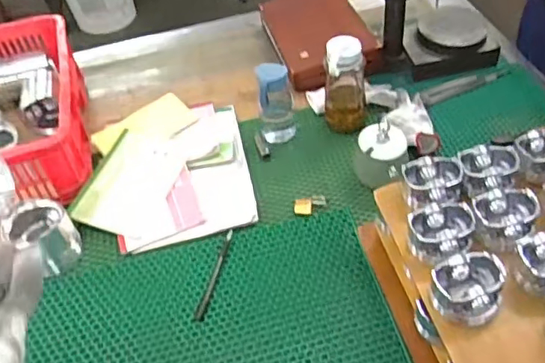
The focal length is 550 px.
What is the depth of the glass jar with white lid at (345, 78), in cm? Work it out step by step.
Endpoints: (345, 34), (345, 133)
Actual size ≈ 18.2 cm
Size in the image = 133 - 34 = 99 px
Distance from the camera = focal length × actual size / size in the image = 550 × 18.2 / 99 = 101.1 cm
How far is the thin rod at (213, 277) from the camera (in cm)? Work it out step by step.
Endpoints: (233, 230), (197, 321)
Actual size ≈ 15.0 cm
Size in the image = √((233 - 197)² + (321 - 230)²) = 98 px
Distance from the camera = focal length × actual size / size in the image = 550 × 15.0 / 98 = 84.2 cm
